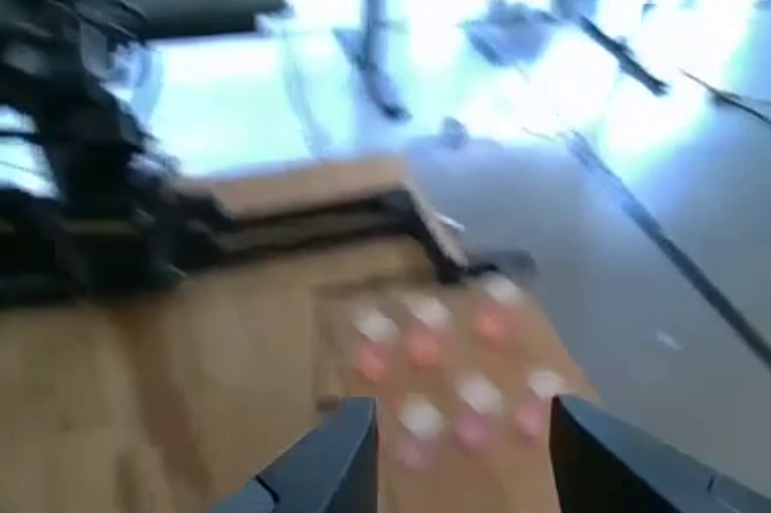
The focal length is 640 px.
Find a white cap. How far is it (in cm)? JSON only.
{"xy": [476, 390], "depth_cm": 53.3}
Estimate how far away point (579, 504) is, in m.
0.093
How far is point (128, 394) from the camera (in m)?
0.656
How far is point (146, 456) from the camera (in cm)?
61.2
